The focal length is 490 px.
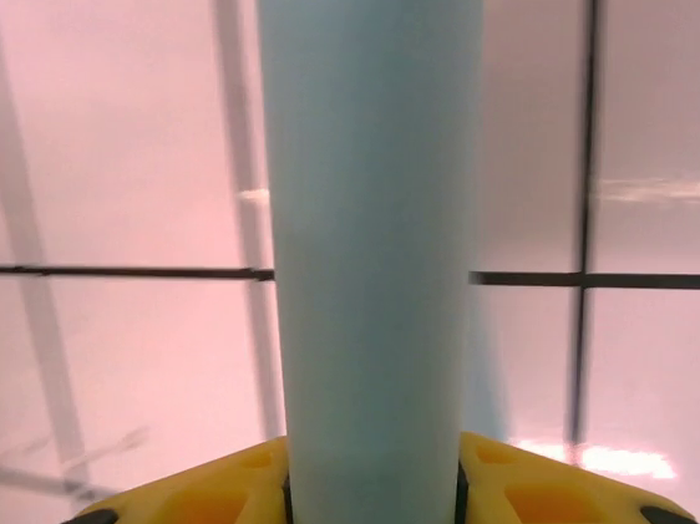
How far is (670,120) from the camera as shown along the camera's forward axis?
11.7cm

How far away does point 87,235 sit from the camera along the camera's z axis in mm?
185

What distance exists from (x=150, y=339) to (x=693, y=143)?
0.597 feet

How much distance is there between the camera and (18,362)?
0.698 ft

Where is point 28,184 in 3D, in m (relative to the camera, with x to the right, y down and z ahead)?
(-0.122, -0.029, 0.189)

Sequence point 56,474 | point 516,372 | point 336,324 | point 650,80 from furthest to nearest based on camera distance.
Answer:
1. point 56,474
2. point 516,372
3. point 650,80
4. point 336,324

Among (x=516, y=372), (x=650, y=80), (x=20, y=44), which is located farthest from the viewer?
(x=20, y=44)

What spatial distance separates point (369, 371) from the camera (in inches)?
2.15

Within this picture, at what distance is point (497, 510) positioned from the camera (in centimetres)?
6.1

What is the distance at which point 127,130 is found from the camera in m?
0.169

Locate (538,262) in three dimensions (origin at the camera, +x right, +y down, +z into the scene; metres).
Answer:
(0.052, 0.000, 0.134)

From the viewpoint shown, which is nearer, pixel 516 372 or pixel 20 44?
pixel 516 372

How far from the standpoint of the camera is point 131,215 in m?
0.176

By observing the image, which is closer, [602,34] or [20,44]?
[602,34]

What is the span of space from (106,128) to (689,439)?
0.205m

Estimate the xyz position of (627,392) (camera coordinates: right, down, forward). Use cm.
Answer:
(7.8, 3.7, 13.4)

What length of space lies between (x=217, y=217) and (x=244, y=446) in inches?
3.36

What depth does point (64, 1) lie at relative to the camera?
0.546 feet

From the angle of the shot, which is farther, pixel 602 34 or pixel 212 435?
pixel 212 435

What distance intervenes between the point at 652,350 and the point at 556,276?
0.032m

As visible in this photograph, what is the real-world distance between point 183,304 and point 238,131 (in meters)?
0.065

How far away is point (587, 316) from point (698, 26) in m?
0.074

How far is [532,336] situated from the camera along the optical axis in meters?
0.139
